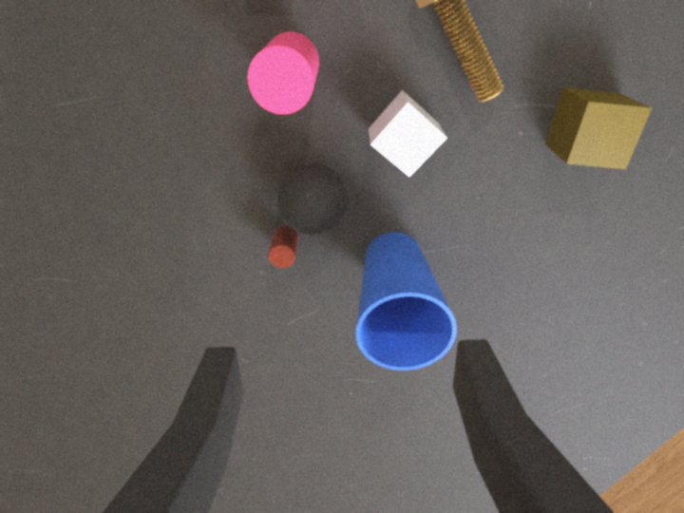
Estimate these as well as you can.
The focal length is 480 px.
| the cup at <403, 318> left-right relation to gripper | right |
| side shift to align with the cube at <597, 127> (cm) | right 17.8 |
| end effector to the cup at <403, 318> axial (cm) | 21.3 |
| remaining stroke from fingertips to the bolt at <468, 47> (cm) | 24.0 |
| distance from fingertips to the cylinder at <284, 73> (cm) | 20.6 |
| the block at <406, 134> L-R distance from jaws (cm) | right 4.7 |
